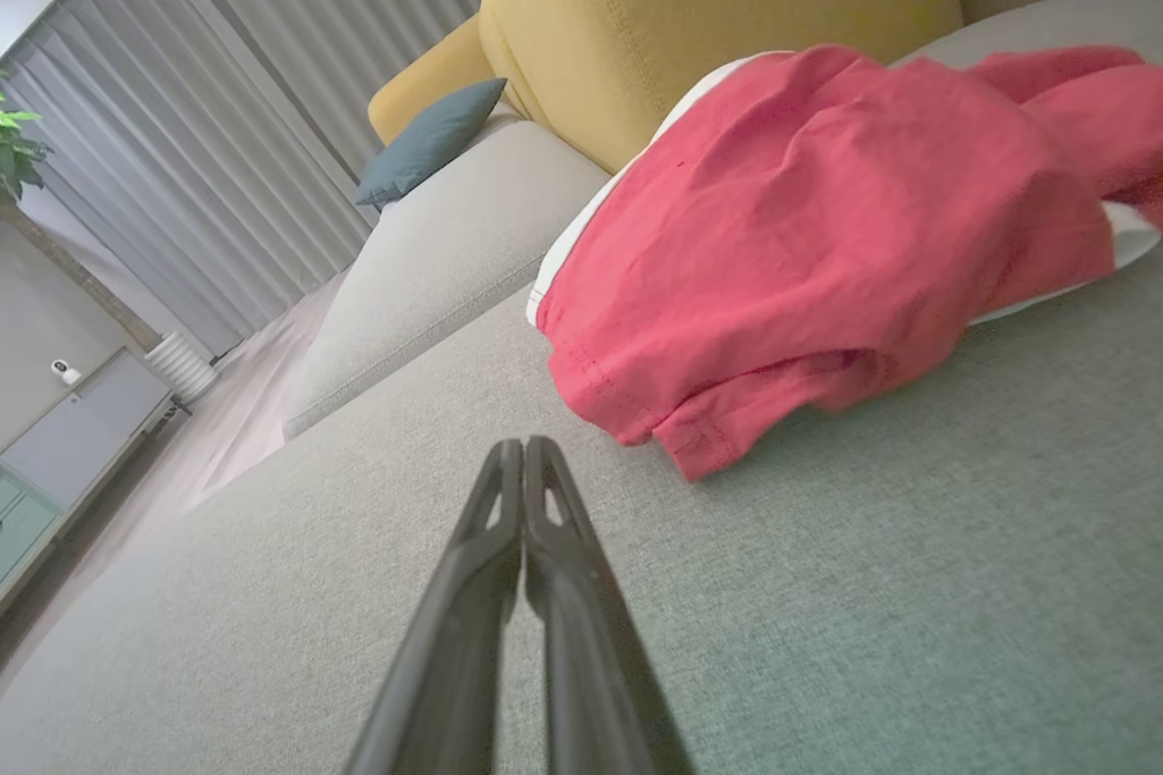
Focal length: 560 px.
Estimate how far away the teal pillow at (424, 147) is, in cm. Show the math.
True size ≈ 54.9 cm
Opposite edges: (369, 203), (493, 79)
Size in pixels = √((493 − 369)² + (203 − 79)²) = 175 px
Depth = focal length × true size ÷ size in pixels = 560 × 54.9 ÷ 175 = 175.7 cm
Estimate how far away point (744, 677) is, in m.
0.153
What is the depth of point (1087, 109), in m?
0.184
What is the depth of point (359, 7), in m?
3.150
